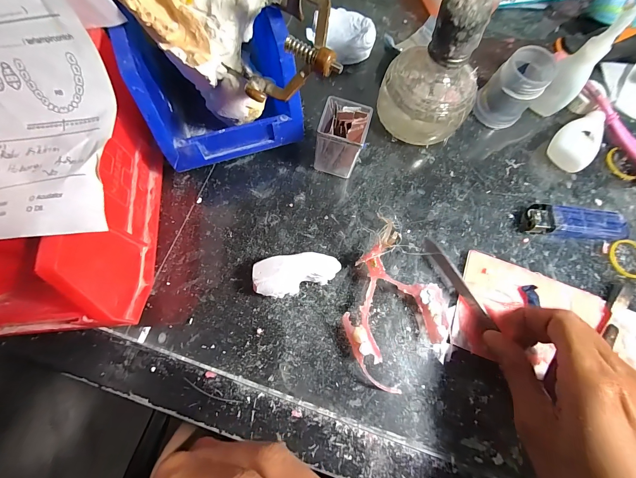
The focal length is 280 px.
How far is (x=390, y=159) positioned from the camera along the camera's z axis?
25.3 cm

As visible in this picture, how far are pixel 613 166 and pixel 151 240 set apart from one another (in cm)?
40.3

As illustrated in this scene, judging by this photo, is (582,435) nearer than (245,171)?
Yes

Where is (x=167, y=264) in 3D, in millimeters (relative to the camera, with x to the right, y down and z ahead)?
(-116, 19, 218)

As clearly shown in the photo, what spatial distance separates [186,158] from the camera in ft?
0.676

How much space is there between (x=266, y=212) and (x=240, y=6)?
0.132 m

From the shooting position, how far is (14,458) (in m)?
0.835

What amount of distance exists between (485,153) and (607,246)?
124 millimetres

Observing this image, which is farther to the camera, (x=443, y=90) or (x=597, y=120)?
(x=597, y=120)

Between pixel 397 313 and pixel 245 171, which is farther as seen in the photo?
pixel 245 171

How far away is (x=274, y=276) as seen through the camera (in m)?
0.196

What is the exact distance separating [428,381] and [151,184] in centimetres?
25.6

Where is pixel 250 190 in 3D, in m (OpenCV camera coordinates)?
(-0.057, -0.041, 0.238)

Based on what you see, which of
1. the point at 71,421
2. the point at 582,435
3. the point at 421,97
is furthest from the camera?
the point at 71,421

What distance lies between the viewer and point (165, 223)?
0.733 ft

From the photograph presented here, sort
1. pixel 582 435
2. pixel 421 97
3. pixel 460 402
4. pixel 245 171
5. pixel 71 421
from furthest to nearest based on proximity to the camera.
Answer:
1. pixel 71 421
2. pixel 245 171
3. pixel 421 97
4. pixel 460 402
5. pixel 582 435

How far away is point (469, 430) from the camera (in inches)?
7.52

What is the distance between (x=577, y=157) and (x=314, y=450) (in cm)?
31.4

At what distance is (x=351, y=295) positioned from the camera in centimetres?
21.8

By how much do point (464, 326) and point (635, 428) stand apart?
0.299ft

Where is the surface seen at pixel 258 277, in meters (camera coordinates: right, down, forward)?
(-0.041, 0.027, 0.198)

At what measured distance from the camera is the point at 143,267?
0.207m

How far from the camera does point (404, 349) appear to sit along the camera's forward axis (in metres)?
0.206
